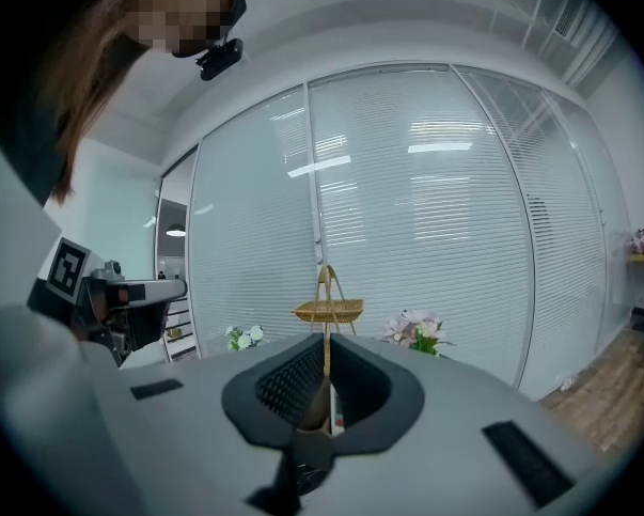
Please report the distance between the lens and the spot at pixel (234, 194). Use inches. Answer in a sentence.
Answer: The spot at pixel (234, 194) appears at a camera distance of 36.5in.
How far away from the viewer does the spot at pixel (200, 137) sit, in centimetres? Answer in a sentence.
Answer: From where the picture was taken, the spot at pixel (200, 137) is about 113.7cm away.
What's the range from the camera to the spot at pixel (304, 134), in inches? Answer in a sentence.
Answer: Relative to the camera, the spot at pixel (304, 134) sits at a depth of 31.5in.
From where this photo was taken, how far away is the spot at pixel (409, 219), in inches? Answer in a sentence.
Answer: The depth of the spot at pixel (409, 219) is 24.8in.
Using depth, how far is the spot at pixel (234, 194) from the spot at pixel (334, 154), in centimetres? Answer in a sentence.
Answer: The distance separating the spot at pixel (234, 194) and the spot at pixel (334, 154) is roughly 66.9cm.
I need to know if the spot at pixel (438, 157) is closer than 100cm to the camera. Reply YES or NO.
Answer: YES
